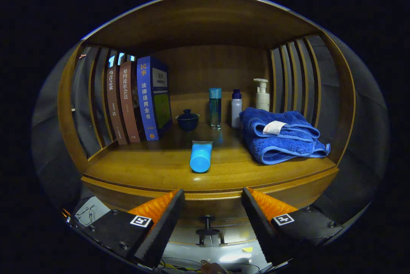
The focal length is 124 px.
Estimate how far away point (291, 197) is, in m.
0.133
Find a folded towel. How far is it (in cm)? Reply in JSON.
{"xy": [281, 141], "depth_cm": 17.8}
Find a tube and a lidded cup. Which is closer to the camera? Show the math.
Tube: at (201, 156), depth ≈ 16.4 cm
Lidded cup: at (187, 120), depth ≈ 33.7 cm
Depths: 16.4 < 33.7
Closer to the camera: tube
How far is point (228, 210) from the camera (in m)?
0.135
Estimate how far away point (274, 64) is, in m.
0.332
